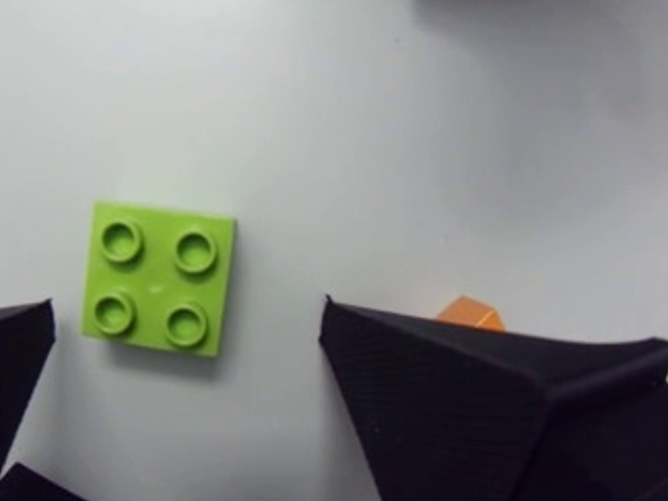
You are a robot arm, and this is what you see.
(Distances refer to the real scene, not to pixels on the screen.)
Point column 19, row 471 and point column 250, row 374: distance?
My estimate is 7.7cm.
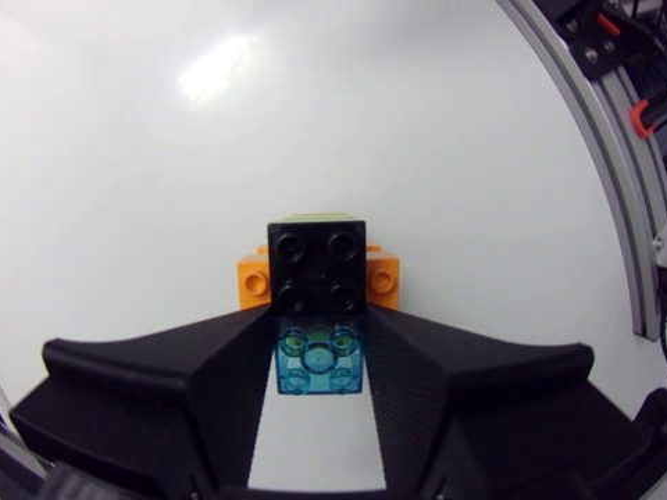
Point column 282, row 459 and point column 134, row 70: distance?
My estimate is 38.3cm.
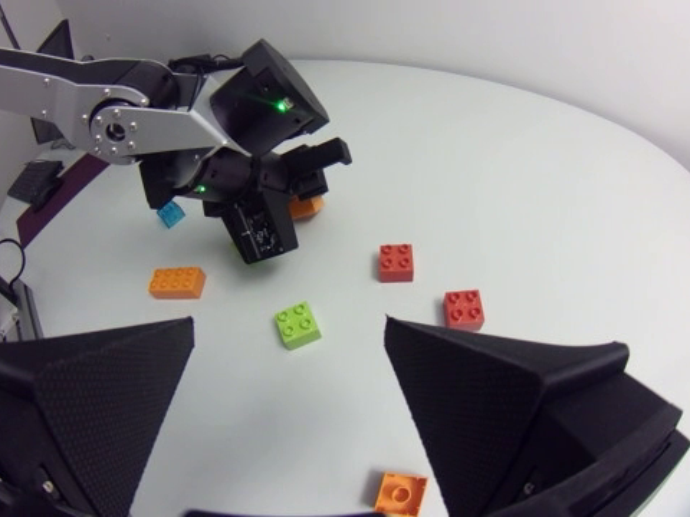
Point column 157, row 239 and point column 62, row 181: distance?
My estimate is 56.5cm.
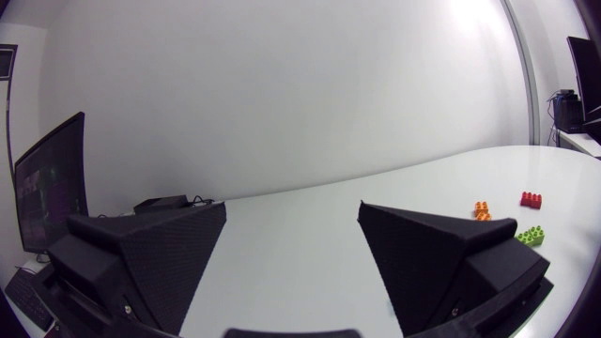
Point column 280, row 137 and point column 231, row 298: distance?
My estimate is 58.2cm.
